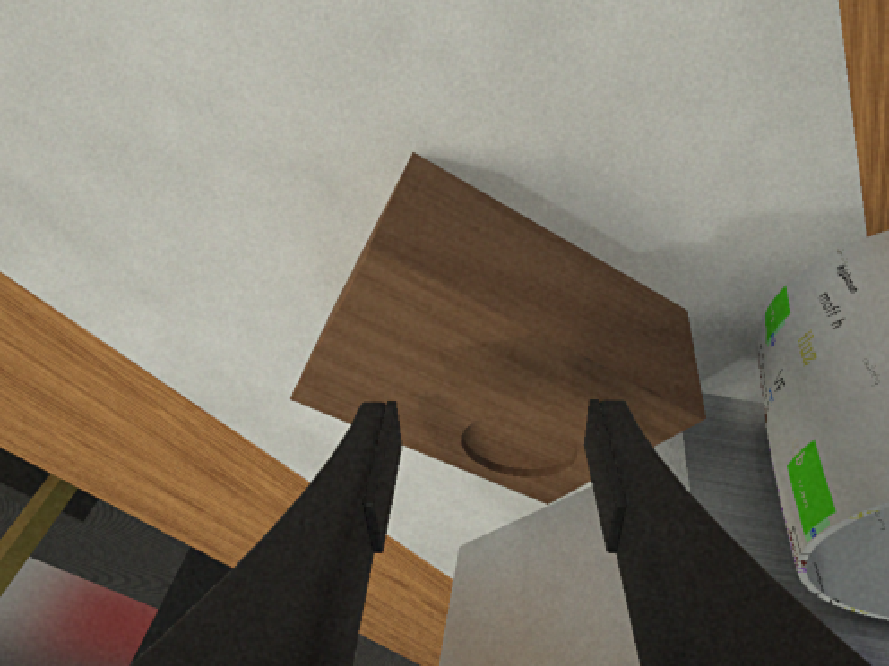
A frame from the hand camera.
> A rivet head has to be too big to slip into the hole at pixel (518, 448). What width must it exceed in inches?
1.5 inches
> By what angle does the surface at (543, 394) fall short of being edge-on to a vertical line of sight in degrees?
90°
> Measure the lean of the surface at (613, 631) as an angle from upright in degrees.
0°
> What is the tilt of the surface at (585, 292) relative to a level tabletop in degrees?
90°
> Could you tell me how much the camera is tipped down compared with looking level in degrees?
41°
